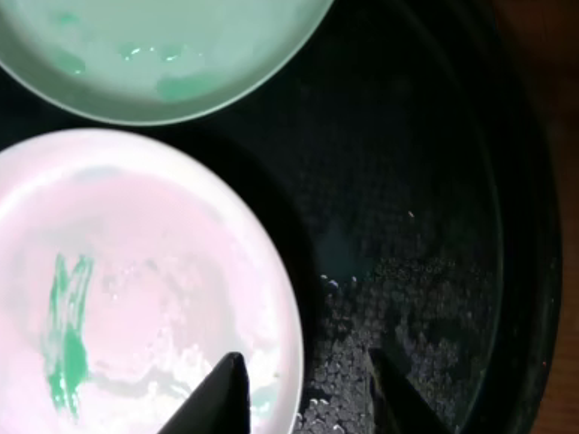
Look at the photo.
### How far is pixel (349, 151) from where the picture was taken?
[1] 39.4 cm [2] 20.3 cm
[2] 20.3 cm

### How far back from the lens is pixel (289, 99)?
[1] 86.7 cm [2] 20.7 cm [3] 33.3 cm [4] 53.8 cm
[2] 20.7 cm

### How far does pixel (36, 238) lie from the point of view of this shot?
[1] 22.8 cm [2] 37.5 cm [3] 13.9 cm [4] 8.4 cm
[1] 22.8 cm

### In this image, is pixel (65, 36) over 10 cm away from the camera?
[1] Yes [2] No
[1] Yes

### Could you work out the distance between pixel (45, 24) and pixel (349, 151)?
[1] 14.3 cm [2] 9.6 cm [3] 4.3 cm [4] 6.4 cm
[1] 14.3 cm

### From this vantage point, how far off is pixel (45, 24)?
[1] 40.3 cm [2] 76.8 cm [3] 21.1 cm [4] 11.1 cm
[3] 21.1 cm

